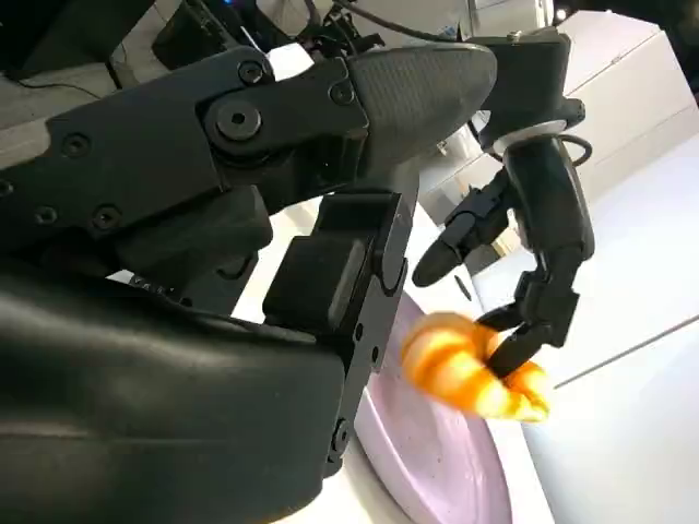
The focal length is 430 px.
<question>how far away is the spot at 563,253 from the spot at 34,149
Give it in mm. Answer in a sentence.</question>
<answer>As the crow flies, the spot at 34,149 to the spot at 563,253 is 279 mm.</answer>
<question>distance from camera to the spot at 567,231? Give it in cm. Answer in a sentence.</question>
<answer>The camera is separated from the spot at 567,231 by 26.9 cm.</answer>
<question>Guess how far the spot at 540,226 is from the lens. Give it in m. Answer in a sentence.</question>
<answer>The spot at 540,226 sits 0.274 m from the camera.</answer>
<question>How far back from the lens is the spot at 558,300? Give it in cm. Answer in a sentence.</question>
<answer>The spot at 558,300 lies at roughly 27.4 cm from the camera.</answer>
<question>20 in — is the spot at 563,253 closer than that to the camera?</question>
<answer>Yes</answer>
